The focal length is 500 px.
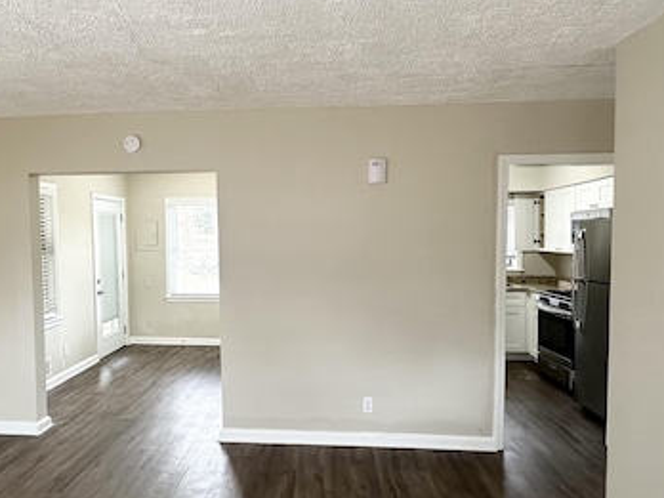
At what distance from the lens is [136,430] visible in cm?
390

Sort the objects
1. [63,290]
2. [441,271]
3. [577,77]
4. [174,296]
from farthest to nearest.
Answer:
1. [174,296]
2. [63,290]
3. [441,271]
4. [577,77]

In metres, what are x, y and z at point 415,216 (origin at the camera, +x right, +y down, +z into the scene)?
(0.56, -0.23, 3.70)

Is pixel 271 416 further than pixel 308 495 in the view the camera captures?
Yes

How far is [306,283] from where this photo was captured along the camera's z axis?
3718 millimetres

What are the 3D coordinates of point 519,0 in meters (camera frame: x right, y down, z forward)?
(0.71, -0.96, 2.07)

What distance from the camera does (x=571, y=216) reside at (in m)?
5.08

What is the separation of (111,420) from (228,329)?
4.71 feet

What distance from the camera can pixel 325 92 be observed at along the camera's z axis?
10.8 ft

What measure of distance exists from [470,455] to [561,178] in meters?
3.33

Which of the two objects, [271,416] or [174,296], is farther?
[174,296]

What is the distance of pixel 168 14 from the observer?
79.2 inches

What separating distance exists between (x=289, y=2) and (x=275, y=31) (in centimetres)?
29

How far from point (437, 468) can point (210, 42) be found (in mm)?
2969

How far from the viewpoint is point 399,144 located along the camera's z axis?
369 centimetres

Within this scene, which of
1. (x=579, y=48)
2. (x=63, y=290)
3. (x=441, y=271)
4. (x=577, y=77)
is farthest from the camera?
(x=63, y=290)

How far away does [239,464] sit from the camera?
338cm

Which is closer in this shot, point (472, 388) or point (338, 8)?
point (338, 8)

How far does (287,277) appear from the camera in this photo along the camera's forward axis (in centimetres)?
372

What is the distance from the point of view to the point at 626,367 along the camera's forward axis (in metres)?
2.51

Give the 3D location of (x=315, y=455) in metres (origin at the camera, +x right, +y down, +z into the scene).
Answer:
(-0.14, 1.49, 3.59)

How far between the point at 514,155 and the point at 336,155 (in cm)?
123

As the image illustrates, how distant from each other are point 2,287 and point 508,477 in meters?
3.90
